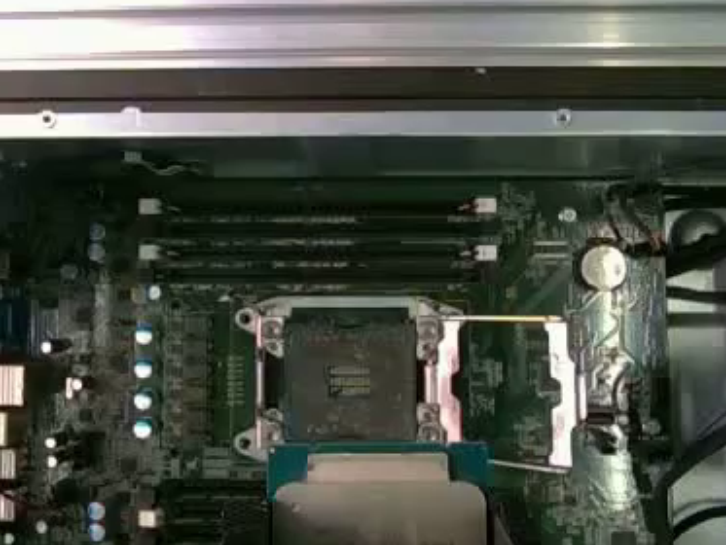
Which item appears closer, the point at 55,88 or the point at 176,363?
the point at 55,88

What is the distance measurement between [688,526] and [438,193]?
186 mm

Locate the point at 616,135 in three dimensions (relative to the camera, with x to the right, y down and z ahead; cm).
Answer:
(6.7, -3.7, 20.5)

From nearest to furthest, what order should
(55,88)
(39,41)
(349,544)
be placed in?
(349,544), (55,88), (39,41)

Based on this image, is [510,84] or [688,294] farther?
[688,294]

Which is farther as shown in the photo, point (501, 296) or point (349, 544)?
point (501, 296)

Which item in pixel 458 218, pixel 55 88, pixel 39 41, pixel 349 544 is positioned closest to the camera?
pixel 349 544

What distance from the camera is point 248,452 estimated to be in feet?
1.142

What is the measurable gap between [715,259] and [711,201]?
29mm

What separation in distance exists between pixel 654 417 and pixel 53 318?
27.5 centimetres

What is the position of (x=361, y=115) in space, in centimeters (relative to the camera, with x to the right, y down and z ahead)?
(-0.1, -4.1, 20.2)

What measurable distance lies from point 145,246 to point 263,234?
0.173ft

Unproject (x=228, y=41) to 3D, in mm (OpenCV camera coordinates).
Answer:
(-66, -114, 373)

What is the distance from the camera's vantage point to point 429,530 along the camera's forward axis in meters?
0.153

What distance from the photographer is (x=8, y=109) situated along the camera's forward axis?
201 millimetres

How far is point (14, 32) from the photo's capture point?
0.372m

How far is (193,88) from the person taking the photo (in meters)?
0.201

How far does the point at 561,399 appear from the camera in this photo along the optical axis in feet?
1.029

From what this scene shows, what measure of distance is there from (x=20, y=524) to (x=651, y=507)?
0.280m

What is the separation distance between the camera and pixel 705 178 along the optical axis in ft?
1.138

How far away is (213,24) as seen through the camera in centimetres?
37.3

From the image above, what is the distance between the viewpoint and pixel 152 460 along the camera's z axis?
349mm

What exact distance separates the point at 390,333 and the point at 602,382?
9.8cm
